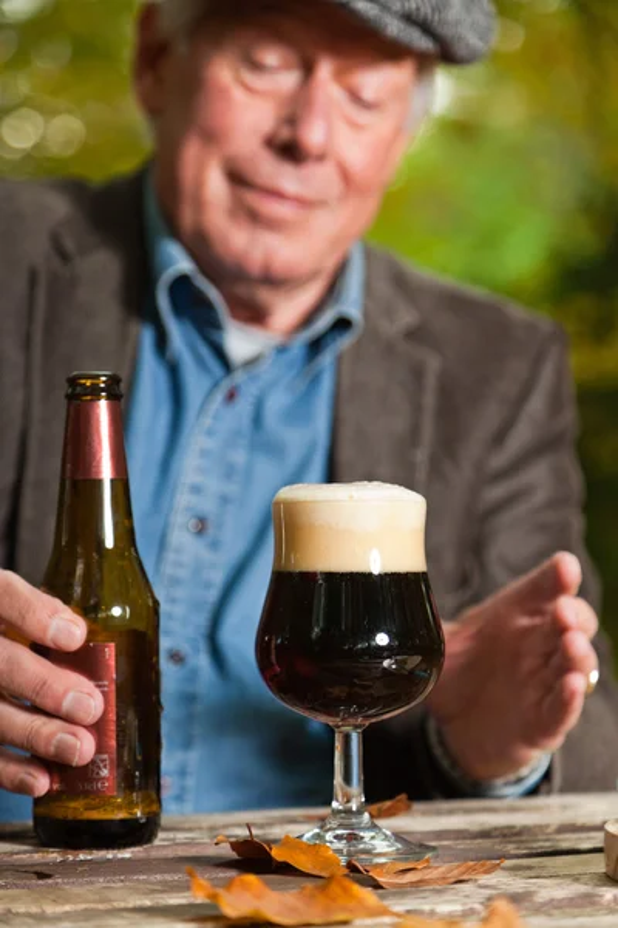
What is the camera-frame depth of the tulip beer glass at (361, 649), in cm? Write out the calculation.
Opposite edges: (347, 484), (347, 862)
Real size across the view ≈ 17.7 cm
Size in the image = 862 - 484 = 378 px
Focal length ≈ 2340 px
Distance = focal length * real size / size in the image = 2340 * 17.7 / 378 = 109.6 cm
